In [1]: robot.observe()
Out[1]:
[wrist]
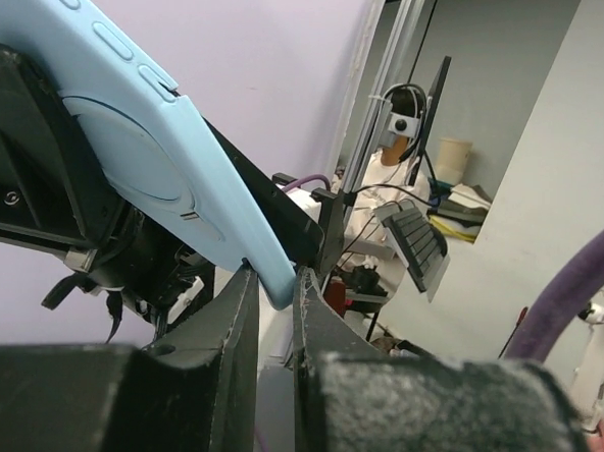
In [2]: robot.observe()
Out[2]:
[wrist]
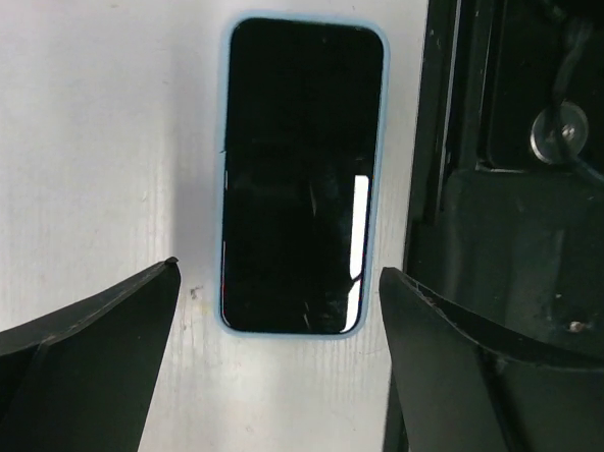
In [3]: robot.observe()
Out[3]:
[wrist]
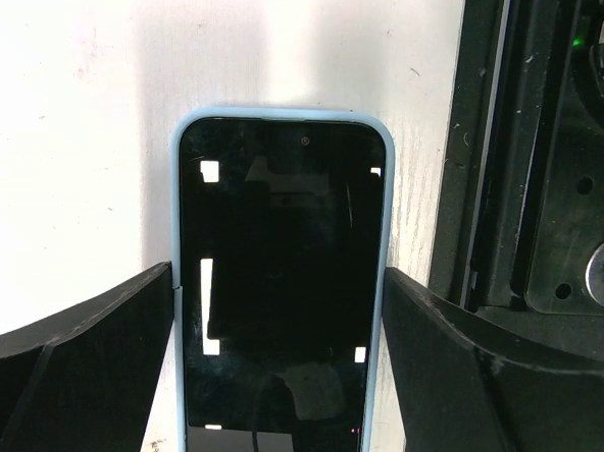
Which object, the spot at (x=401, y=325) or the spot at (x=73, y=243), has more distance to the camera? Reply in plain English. I think the spot at (x=73, y=243).
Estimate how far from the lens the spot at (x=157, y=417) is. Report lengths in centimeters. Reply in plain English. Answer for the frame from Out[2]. I'd estimate 21 cm.
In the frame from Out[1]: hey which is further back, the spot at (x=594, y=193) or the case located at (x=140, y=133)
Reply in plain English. The spot at (x=594, y=193) is farther.
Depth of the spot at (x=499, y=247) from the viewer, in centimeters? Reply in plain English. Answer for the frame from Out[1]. Maybe 244 cm.
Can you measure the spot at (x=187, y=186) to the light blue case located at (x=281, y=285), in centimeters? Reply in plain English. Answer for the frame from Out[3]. Approximately 5 cm.
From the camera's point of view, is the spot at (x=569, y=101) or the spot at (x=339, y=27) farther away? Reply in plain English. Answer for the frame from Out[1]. It would be the spot at (x=569, y=101).
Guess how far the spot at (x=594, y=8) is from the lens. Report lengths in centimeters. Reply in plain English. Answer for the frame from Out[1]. Estimated at 223 cm.
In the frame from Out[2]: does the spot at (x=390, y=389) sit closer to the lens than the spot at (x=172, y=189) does no
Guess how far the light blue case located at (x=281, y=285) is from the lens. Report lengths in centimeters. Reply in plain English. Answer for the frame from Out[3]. Estimated at 15 cm.
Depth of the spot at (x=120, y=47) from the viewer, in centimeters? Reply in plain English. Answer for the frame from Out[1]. 10 cm or so.
